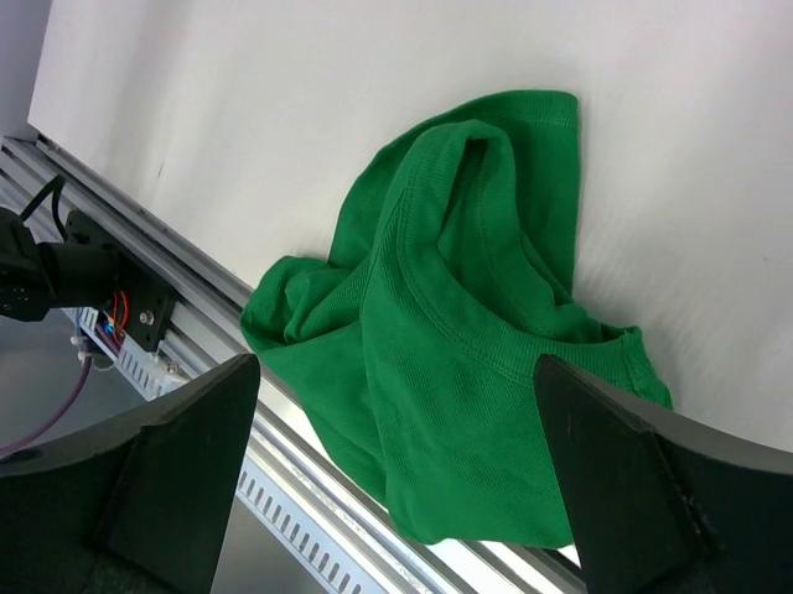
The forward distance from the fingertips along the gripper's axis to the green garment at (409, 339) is 2.6in.
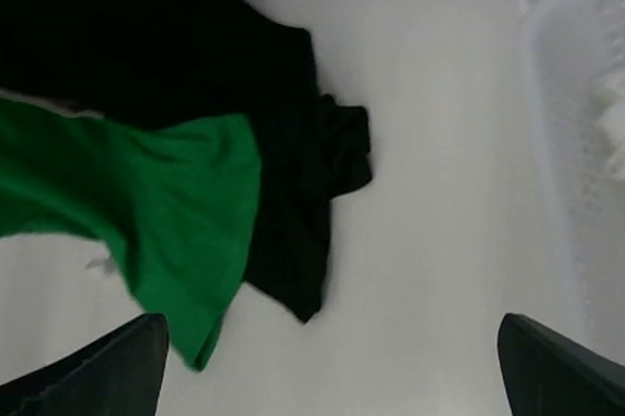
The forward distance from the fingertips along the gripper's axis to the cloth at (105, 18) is 14.2in.
